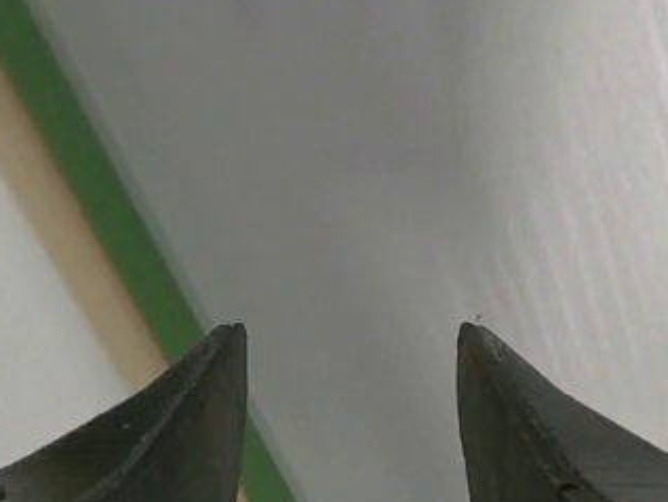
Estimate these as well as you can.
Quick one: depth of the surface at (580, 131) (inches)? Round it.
The depth is 7 inches.

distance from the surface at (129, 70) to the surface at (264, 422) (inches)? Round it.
4 inches

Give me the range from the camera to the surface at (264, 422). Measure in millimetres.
The depth is 229 millimetres.

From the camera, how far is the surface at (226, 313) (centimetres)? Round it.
Approximately 22 centimetres.

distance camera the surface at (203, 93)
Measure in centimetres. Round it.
I'd estimate 20 centimetres.

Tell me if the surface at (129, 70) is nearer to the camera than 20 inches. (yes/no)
Yes.

